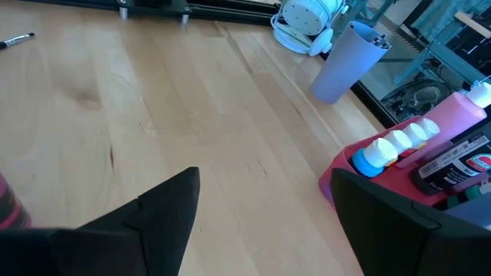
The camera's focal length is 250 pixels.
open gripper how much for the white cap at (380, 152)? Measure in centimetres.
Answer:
About 3.1 centimetres.
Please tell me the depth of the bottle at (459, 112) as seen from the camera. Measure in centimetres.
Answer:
About 33.6 centimetres.
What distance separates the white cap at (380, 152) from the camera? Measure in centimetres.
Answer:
About 26.2 centimetres.
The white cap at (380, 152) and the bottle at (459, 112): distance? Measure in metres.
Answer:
About 0.172 metres.
